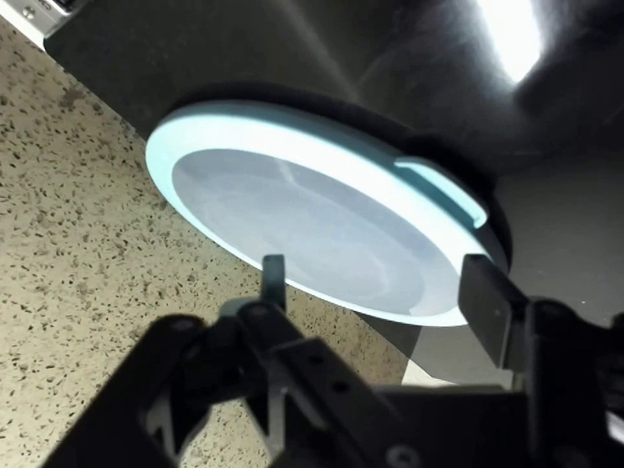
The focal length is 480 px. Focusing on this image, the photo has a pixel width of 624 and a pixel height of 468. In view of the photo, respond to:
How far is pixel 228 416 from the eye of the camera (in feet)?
1.30

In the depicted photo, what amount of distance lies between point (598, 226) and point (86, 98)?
0.919ft

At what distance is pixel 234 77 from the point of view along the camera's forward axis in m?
0.20

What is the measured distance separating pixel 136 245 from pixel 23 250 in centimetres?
7.2

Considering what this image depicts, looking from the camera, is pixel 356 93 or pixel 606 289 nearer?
pixel 356 93

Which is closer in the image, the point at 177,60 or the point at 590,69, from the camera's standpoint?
the point at 590,69

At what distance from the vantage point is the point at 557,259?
22.4cm

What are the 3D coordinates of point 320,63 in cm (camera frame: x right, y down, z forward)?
(0.3, -6.1, 17.1)

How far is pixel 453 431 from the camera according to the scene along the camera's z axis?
8.6cm

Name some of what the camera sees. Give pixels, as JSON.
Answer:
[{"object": "plate", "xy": [317, 220]}]

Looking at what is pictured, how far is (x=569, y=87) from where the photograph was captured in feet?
0.47

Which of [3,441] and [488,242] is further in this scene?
[3,441]

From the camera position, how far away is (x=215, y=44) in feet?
0.60

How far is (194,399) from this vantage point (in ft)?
0.37

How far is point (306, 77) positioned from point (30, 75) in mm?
181

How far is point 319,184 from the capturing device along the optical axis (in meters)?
0.24

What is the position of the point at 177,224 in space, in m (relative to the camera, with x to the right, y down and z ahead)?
(-0.100, -0.007, 0.348)

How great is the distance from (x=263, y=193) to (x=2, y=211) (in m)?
0.15
